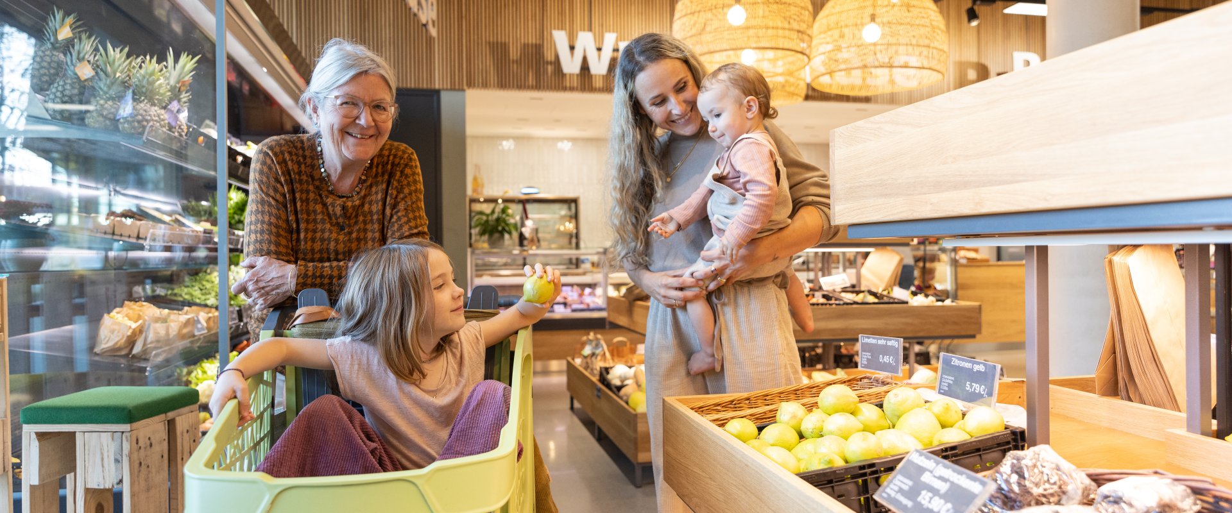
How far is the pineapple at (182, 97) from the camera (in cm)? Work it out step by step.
Opposite edges: (185, 51), (172, 131)
Real span ≈ 32.1 cm
Span in pixels = sqrt((185 - 172)^2 + (131 - 51)^2) = 81 px
Focal length ≈ 740 px
Distance = focal length * real span / span in pixels = 740 * 32.1 / 81 = 293.3 cm
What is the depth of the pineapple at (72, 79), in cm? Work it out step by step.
Opposite edges: (83, 32), (64, 121)
Real span ≈ 27.4 cm
Span in pixels = sqrt((83 - 64)^2 + (121 - 32)^2) = 91 px
Distance = focal length * real span / span in pixels = 740 * 27.4 / 91 = 222.8 cm
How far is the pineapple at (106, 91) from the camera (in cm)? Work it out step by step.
Opposite edges: (116, 46), (101, 128)
Real span ≈ 27.4 cm
Span in pixels = sqrt((116 - 101)^2 + (128 - 46)^2) = 83 px
Distance = focal length * real span / span in pixels = 740 * 27.4 / 83 = 244.3 cm
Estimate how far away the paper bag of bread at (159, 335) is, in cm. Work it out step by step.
Opposite edges: (131, 350), (195, 319)
Real span ≈ 27.3 cm
Span in pixels = sqrt((195 - 131)^2 + (350 - 319)^2) = 71 px
Distance = focal length * real span / span in pixels = 740 * 27.3 / 71 = 284.5 cm
